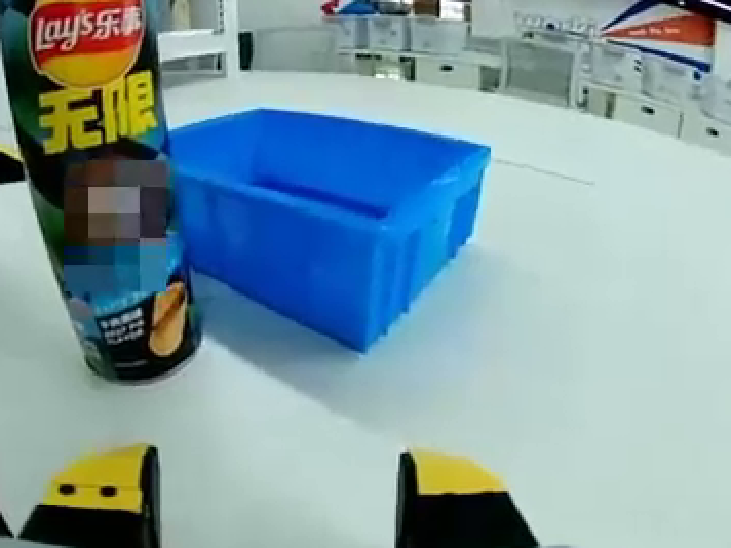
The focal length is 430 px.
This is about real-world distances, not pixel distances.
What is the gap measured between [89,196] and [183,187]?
0.105 m

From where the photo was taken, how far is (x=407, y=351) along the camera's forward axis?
0.225 meters

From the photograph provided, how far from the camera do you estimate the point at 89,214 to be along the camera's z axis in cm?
13.6

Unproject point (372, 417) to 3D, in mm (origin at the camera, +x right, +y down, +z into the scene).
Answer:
(5, 64, 187)

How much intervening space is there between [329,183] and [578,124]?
2.294 ft

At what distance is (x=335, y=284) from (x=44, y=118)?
0.146 meters

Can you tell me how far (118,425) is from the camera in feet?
0.535

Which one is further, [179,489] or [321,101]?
[321,101]

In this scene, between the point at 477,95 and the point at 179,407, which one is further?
the point at 477,95

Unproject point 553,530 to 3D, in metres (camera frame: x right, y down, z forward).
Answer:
(0.079, 0.101, 0.138)

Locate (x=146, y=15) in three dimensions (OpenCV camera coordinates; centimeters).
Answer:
(-7.7, -9.6, 12.3)

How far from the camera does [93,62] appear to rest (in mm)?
111

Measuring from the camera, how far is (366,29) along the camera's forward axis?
2460 millimetres

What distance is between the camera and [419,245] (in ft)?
0.744

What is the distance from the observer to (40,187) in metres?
0.125

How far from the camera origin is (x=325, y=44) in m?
2.422

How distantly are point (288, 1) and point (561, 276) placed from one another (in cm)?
286.2

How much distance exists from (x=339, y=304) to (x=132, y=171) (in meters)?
0.115

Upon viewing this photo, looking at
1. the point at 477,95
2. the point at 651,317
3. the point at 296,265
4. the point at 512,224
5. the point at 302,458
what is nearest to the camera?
the point at 302,458

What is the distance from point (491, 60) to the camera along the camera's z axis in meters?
2.310

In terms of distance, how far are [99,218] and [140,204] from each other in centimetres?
1.7

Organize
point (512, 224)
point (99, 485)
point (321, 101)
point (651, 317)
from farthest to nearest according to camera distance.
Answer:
point (321, 101)
point (512, 224)
point (651, 317)
point (99, 485)

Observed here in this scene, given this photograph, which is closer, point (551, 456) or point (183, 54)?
point (551, 456)
